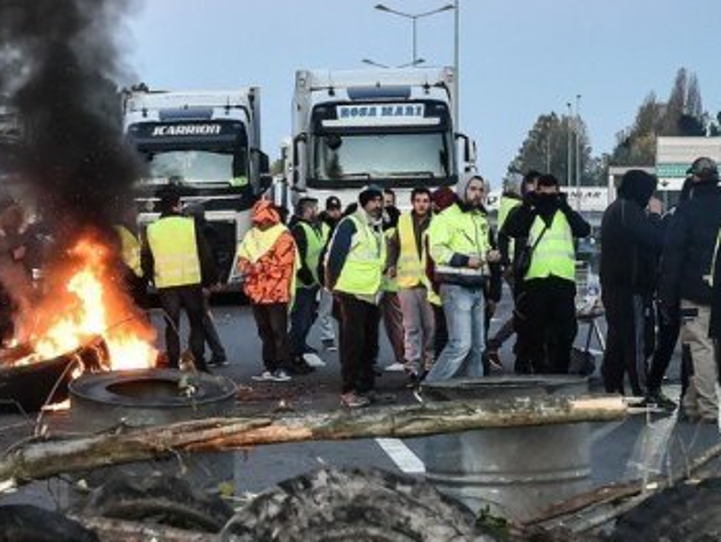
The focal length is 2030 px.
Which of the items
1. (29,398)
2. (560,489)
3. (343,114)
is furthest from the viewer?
(343,114)

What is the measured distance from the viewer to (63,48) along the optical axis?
24.3 metres

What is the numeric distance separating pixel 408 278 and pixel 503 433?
37.5 ft

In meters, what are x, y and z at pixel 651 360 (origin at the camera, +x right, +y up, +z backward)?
(2.43, -0.76, -17.58)

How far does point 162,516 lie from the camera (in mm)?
7102

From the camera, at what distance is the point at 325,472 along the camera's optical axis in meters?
6.13

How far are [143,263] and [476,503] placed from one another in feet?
41.7

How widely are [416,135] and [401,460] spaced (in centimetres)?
1802

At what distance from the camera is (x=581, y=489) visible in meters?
8.61

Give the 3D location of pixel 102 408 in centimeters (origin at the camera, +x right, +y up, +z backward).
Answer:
(-121, -65, -949)

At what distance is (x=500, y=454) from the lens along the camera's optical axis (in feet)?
27.0

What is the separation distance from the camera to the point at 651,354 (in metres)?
18.5

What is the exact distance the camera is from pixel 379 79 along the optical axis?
1254 inches

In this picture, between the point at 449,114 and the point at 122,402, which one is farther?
the point at 449,114

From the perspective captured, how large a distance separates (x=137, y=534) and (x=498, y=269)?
14790 millimetres

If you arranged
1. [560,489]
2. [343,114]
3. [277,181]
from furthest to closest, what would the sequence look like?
[277,181] > [343,114] > [560,489]

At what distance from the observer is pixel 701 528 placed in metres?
6.17

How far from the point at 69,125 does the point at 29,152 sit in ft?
1.90

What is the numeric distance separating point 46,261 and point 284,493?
1474 cm

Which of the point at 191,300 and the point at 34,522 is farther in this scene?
the point at 191,300

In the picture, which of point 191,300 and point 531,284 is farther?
point 191,300

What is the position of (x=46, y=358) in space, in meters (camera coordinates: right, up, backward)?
(-2.59, -0.73, -16.64)

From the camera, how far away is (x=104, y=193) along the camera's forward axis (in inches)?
924
